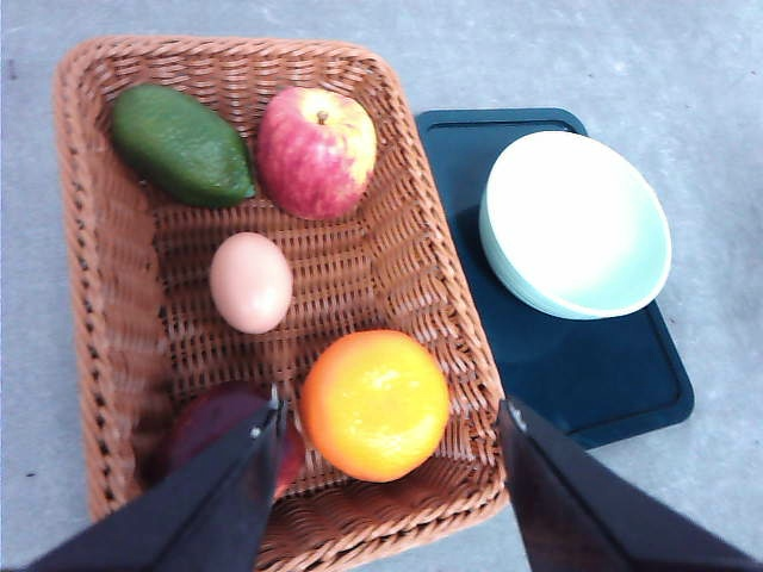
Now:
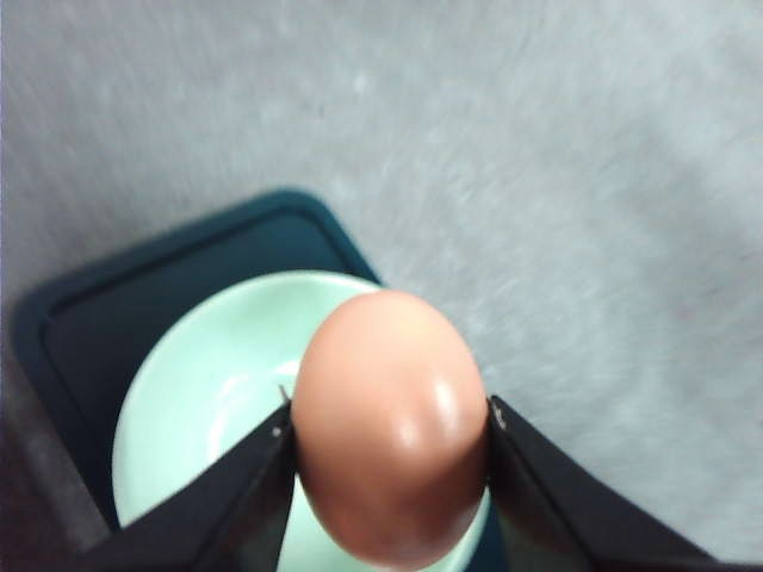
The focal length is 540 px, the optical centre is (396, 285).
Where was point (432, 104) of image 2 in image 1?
[662, 95]
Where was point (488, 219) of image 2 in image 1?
[682, 179]
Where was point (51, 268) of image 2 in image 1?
[430, 106]
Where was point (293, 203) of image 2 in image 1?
[565, 120]
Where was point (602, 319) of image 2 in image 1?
[745, 270]
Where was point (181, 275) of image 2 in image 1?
[495, 135]
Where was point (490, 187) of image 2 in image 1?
[689, 160]
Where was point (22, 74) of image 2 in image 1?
out of view
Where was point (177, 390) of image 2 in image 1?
[507, 176]
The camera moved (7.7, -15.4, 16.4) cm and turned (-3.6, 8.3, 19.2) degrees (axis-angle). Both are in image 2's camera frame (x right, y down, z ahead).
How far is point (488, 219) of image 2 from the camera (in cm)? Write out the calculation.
Same point in image 1: (682, 179)
Lens distortion: small
Without the rotation = (682, 179) rotated by (3.6, -8.3, -19.2) degrees = (541, 78)
Parallax in y = 78 - 219 = -141 px
Pixels from centre = 78 - 285 = -207 px
Depth = (focal length · move down - pixels from centre · move ahead) / parallax = (540 · (-15.4) - (-207) · 16.4) / (-141) = (-8316 - (-3394.8)) / (-141) = -4921.2 / (-141) = 34.9 cm
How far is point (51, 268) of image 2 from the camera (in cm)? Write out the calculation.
Same point in image 1: (430, 106)
Lens distortion: small
Without the rotation = (430, 106) rotated by (3.6, -8.3, -19.2) degrees = (284, 78)
Parallax in x = 284 - 51 = 233 px
Pixels from centre = 284 - 396 = -112 px
Depth = (focal length · move right - pixels from centre · move ahead) / parallax = (540 · 7.7 - (-112) · 16.4) / 233 = (4158 - (-1836.8)) / 233 = 5994.8 / 233 = 25.7 cm
